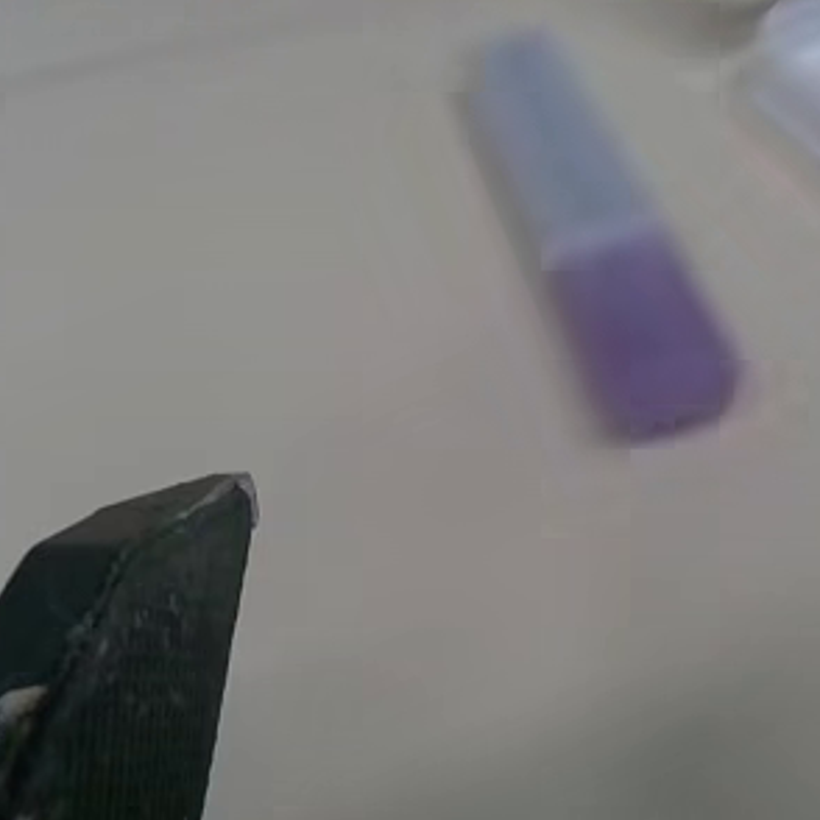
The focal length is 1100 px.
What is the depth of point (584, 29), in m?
0.284
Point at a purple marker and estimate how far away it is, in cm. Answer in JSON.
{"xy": [648, 347], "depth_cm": 20.4}
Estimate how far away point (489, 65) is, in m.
0.259
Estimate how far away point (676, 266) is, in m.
0.215
